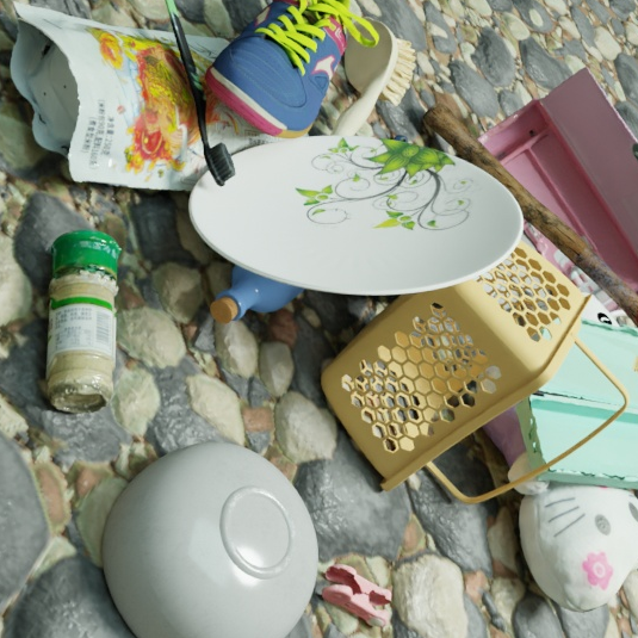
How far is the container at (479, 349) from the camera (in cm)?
80.9
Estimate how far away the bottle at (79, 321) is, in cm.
66.4
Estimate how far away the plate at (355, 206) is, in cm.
76.4
